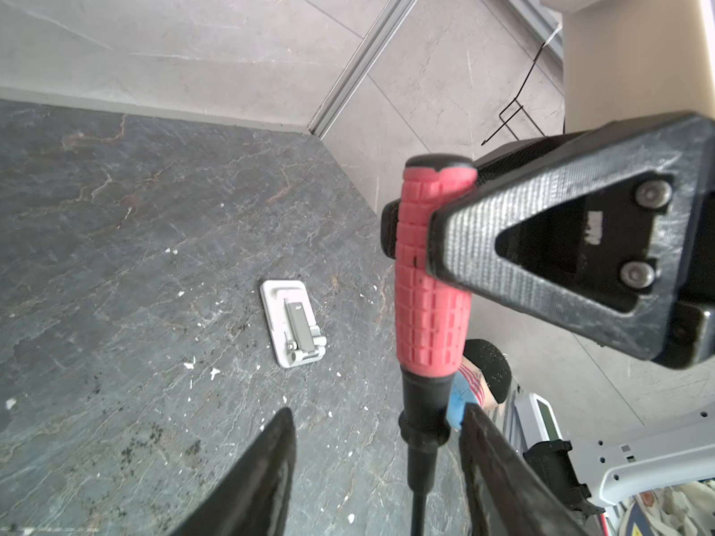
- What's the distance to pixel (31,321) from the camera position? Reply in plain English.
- The distance from the camera to pixel (31,321) is 26.2 cm.
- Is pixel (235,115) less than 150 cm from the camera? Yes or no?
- Yes
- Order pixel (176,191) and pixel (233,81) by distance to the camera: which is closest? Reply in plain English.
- In this photo, of pixel (176,191) and pixel (233,81), the one closer to the camera is pixel (176,191).
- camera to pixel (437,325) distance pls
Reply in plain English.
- The distance from the camera to pixel (437,325) comes out to 7.8 cm.
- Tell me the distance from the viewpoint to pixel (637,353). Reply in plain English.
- The distance from the camera to pixel (637,353) is 8.2 cm.
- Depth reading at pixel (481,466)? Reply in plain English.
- Seen from the camera, pixel (481,466) lies at a depth of 8.2 cm.
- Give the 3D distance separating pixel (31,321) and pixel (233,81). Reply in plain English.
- distance from pixel (31,321) to pixel (233,81) is roughly 44.9 cm
